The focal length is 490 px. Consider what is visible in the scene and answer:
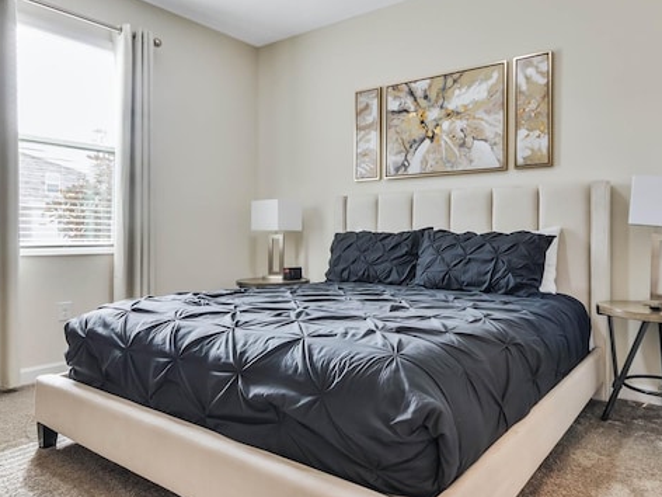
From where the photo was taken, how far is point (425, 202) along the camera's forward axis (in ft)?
11.0

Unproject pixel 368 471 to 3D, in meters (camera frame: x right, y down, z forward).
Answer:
(0.09, 0.53, 1.17)

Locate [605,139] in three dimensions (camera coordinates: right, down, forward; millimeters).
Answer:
(1609, -638, 2706)

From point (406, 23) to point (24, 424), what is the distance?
343 cm

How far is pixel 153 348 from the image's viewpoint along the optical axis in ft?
5.72

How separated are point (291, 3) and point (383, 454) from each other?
138 inches

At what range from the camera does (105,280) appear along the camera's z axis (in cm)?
364

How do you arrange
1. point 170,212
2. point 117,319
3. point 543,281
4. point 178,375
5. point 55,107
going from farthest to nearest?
point 170,212
point 55,107
point 543,281
point 117,319
point 178,375

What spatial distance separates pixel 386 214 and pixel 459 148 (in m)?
0.70

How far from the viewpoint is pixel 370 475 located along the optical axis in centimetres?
116

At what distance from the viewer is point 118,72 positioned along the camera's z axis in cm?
361

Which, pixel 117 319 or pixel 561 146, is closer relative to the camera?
pixel 117 319

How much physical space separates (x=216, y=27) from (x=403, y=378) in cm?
394

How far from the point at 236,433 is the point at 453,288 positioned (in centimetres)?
160

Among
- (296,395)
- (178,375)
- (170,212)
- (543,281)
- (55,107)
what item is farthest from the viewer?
(170,212)

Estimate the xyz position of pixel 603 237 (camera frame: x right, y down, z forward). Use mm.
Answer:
(1535, -59, 2604)

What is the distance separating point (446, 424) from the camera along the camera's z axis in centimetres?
110

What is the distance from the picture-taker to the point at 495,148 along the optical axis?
10.2 ft

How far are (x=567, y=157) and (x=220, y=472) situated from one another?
255cm

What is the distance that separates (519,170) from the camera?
3040 mm

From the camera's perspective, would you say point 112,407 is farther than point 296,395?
Yes

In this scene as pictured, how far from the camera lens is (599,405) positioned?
2568mm

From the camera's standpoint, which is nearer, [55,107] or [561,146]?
[561,146]
